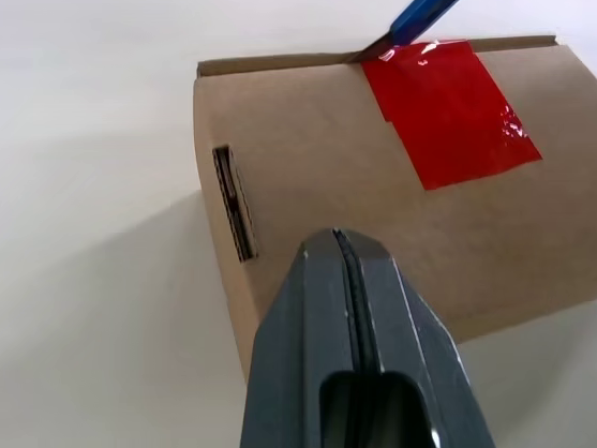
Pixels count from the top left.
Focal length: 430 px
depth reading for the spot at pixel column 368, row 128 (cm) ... 12.6
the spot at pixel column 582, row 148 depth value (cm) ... 13.7
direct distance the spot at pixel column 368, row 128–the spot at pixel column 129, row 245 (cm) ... 9.8
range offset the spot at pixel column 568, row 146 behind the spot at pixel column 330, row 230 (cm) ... 3.7
